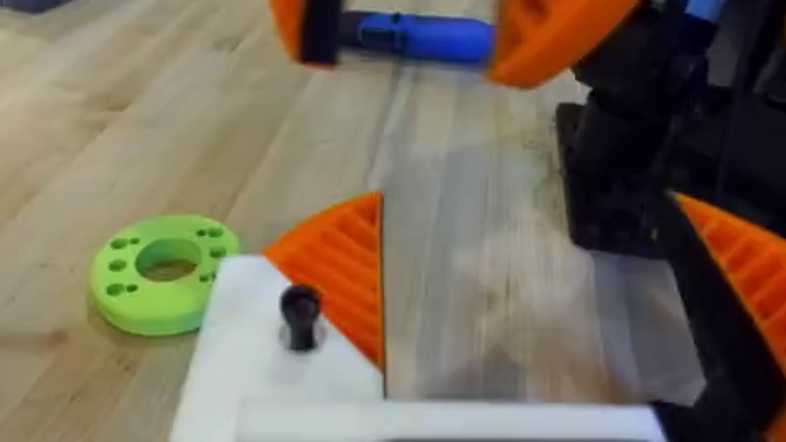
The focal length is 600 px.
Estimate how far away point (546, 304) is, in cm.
38.5
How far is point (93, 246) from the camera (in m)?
0.39
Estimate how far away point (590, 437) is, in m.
0.11
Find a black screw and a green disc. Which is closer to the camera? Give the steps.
Black screw: pixel (302, 302), depth: about 13.8 cm
Green disc: pixel (155, 266), depth: about 38.0 cm
Comparison: 13.8 < 38.0
Answer: black screw
